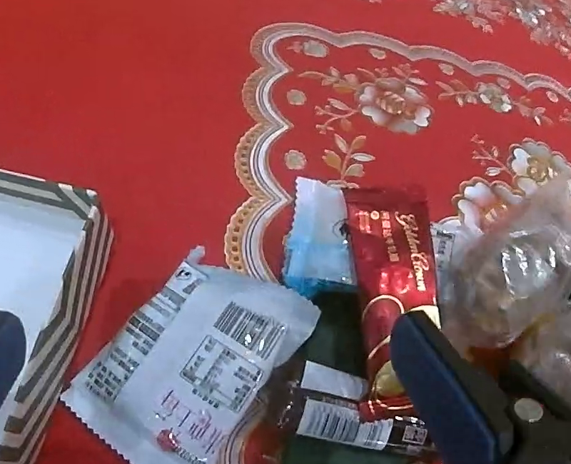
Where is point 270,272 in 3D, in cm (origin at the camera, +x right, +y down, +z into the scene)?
(-0.6, 1.7, 18.2)

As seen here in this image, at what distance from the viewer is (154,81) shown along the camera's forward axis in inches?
8.91

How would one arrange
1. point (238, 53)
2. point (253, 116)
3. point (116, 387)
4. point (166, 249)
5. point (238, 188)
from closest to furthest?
point (116, 387) < point (166, 249) < point (238, 188) < point (253, 116) < point (238, 53)

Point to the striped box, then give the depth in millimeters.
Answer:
(41, 196), 147 millimeters

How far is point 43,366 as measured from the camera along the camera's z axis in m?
0.119

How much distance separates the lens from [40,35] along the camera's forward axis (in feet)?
0.769

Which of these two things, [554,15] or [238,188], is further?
[554,15]

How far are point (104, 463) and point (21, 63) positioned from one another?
9.08 inches

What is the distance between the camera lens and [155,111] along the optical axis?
0.707ft

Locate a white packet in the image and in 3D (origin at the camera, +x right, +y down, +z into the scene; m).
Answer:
(205, 373), at (-0.025, 0.048, 0.140)

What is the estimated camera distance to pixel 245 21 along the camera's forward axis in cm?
26.3

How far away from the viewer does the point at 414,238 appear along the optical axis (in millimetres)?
157

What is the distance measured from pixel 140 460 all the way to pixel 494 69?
1.060 ft

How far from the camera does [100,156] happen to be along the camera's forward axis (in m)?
0.197

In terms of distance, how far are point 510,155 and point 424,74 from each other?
0.250 ft

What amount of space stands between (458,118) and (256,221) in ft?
0.483

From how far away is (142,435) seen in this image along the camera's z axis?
13.3cm

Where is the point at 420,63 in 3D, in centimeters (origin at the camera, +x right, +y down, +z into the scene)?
(9.4, -10.9, 26.9)

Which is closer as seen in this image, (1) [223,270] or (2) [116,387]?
(2) [116,387]
